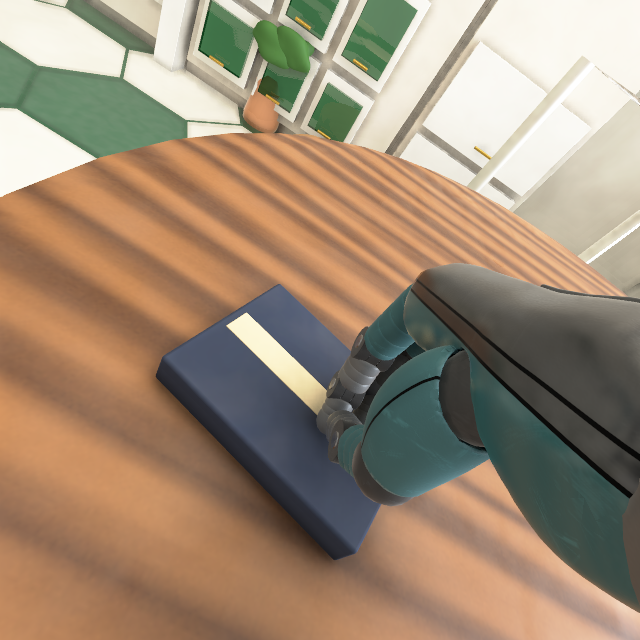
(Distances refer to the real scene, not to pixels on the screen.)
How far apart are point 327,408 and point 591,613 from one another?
20.5cm

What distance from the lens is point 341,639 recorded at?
158 mm

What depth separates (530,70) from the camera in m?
1.58

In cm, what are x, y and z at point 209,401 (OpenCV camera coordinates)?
(-4.9, 3.6, 17.2)

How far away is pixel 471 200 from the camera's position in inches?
22.22

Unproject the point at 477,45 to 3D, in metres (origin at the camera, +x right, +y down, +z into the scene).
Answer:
(0.628, -1.094, 1.552)

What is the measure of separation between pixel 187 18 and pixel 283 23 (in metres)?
0.47

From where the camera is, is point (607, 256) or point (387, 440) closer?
point (387, 440)

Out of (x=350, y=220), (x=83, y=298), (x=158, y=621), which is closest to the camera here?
(x=158, y=621)

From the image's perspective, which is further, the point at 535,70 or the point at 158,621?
the point at 535,70

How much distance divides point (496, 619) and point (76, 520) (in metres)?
0.20

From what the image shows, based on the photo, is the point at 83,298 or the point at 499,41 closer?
the point at 83,298

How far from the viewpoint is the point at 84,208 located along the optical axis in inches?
8.87

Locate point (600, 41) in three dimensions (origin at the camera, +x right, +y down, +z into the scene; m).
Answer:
(1.062, -1.055, 1.475)

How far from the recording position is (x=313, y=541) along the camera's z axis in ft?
0.57

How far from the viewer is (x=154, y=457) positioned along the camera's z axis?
16.5 centimetres

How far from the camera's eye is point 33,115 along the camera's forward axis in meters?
1.29

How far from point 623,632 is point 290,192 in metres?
0.38

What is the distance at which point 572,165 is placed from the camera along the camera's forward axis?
8.554 ft

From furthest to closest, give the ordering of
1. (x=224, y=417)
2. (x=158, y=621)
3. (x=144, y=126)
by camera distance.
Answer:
(x=144, y=126), (x=224, y=417), (x=158, y=621)

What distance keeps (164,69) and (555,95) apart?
5.930 ft

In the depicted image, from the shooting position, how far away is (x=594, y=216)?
109.05 inches

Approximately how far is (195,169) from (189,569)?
261 mm
